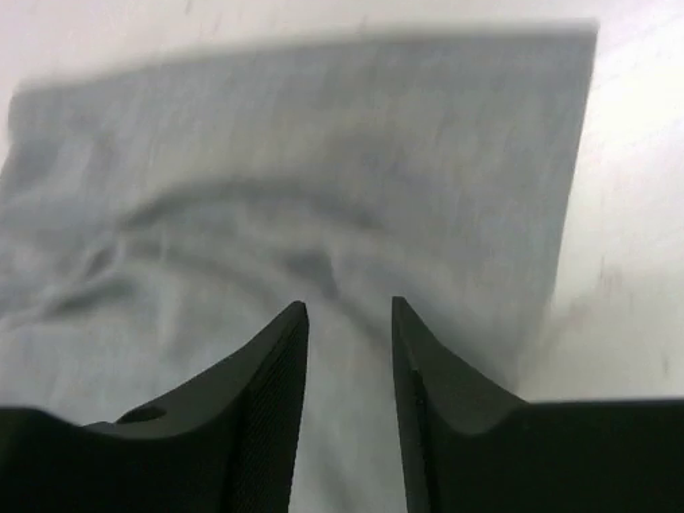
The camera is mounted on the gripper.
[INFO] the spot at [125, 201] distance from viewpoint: 11.1 in
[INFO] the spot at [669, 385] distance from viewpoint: 7.0 in
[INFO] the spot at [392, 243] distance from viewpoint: 8.6 in
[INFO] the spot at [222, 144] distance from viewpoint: 9.9 in
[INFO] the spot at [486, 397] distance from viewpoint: 3.1 in
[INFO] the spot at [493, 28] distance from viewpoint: 7.7 in
